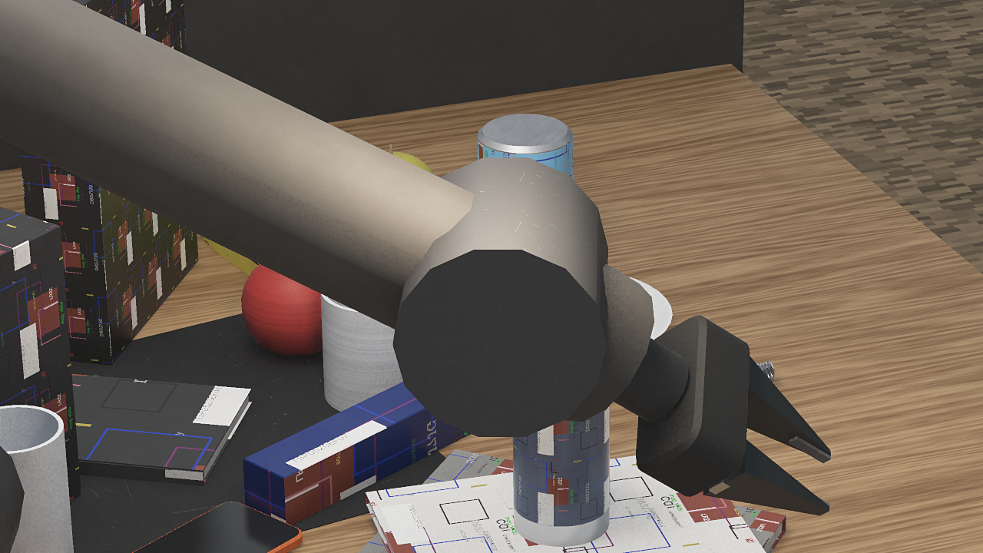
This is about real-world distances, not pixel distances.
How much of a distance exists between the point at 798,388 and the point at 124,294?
1.646 ft

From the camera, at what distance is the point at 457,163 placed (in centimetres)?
262.7

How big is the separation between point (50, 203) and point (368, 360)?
0.263m

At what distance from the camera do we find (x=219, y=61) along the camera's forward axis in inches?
104.46

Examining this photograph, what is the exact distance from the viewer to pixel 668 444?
1679mm

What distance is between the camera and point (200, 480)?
2.123 meters

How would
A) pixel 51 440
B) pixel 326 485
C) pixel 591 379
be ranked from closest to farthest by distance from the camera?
pixel 591 379
pixel 51 440
pixel 326 485

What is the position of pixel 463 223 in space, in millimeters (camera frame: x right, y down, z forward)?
(-15, -28, 1611)

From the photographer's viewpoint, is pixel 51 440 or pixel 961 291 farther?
pixel 961 291

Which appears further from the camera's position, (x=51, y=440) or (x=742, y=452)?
(x=51, y=440)

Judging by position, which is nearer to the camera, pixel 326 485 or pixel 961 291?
pixel 326 485

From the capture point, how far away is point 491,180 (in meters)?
1.652

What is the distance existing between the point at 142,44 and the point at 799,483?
1.439 ft

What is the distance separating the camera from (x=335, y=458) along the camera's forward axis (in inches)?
82.16

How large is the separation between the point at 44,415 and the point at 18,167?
672mm

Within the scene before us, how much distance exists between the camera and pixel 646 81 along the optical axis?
2.791 m

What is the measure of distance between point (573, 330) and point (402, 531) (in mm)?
464

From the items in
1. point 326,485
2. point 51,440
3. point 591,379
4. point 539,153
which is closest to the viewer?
point 591,379

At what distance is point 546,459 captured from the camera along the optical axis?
6.483 feet

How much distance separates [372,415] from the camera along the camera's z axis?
213.3 cm

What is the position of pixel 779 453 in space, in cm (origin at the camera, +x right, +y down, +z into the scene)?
(20.0, 12.3, 215.9)

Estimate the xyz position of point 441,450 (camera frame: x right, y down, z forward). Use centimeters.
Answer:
(-3.5, 12.1, 216.8)

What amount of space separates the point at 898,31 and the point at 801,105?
1.135 feet
